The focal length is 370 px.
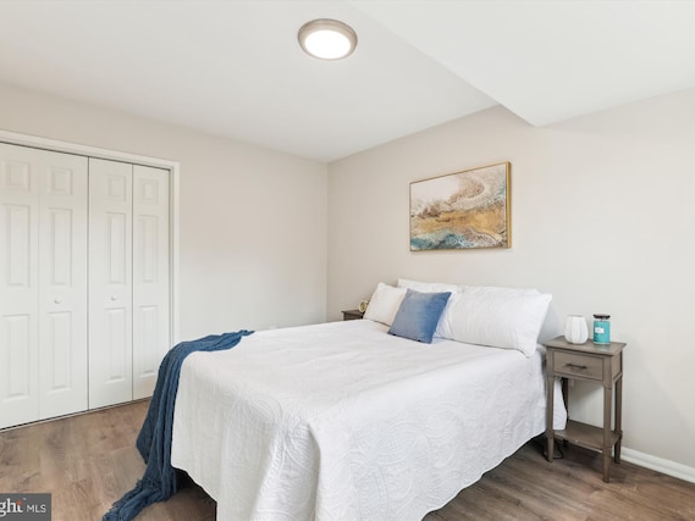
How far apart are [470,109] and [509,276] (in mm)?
1369

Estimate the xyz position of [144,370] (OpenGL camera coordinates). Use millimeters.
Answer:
(-1804, -981, -3336)

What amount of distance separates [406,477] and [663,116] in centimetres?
245

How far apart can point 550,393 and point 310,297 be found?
278cm

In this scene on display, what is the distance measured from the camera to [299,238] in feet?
14.2

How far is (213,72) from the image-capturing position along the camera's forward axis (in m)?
2.44

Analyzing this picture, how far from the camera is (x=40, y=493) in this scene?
6.45ft

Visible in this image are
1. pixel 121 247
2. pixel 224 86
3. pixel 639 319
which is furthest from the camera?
pixel 121 247

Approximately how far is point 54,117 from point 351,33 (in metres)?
2.43

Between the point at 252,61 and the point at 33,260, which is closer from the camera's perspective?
the point at 252,61

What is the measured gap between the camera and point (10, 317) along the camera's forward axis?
2.77 m

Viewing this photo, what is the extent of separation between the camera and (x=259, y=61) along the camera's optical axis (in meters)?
2.29

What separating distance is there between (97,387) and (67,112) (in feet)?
7.25

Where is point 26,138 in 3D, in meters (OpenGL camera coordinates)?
(-2.34, 0.89, -2.75)

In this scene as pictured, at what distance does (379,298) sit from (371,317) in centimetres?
18

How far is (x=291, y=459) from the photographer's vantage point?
125 centimetres

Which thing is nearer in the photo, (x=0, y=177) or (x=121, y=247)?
(x=0, y=177)

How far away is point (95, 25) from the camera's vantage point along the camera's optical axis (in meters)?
1.99

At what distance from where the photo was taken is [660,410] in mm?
2111

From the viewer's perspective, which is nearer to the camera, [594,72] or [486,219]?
[594,72]

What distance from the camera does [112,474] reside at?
214cm

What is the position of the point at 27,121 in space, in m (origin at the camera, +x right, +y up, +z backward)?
(-2.34, 1.02, -2.77)

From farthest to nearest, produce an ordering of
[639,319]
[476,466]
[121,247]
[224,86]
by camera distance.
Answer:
1. [121,247]
2. [224,86]
3. [639,319]
4. [476,466]
